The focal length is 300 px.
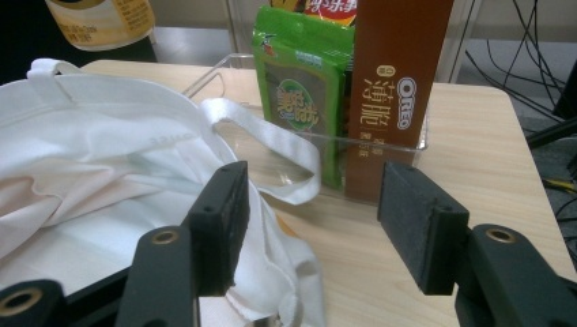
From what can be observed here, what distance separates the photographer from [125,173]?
0.980 ft

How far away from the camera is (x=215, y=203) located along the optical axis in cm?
7.4

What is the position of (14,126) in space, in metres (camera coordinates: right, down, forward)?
(-0.243, -0.034, 0.261)

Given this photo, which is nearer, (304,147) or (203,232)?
(203,232)

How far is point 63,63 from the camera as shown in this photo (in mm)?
243

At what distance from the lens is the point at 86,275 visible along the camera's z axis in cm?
25.1

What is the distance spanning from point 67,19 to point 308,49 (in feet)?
0.528

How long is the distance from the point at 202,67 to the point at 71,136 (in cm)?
34.5

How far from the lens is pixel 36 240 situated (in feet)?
0.919

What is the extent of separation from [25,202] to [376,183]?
0.328 metres

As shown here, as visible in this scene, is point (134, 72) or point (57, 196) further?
point (134, 72)

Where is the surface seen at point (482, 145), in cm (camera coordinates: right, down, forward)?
(22.3, -2.2, 33.8)

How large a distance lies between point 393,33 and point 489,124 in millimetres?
265

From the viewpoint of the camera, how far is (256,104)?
1.453 ft

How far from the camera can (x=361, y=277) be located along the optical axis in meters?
0.233

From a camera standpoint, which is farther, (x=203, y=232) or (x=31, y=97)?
(x=31, y=97)

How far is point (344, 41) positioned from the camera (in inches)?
7.83
